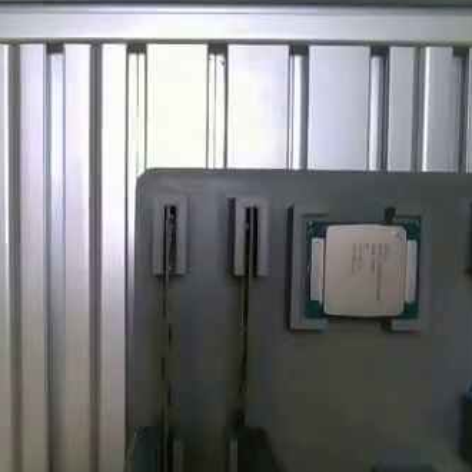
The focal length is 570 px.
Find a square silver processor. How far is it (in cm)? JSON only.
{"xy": [362, 265], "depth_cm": 25.8}
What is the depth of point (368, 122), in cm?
27.5
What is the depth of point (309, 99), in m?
0.275
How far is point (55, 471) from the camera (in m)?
0.284
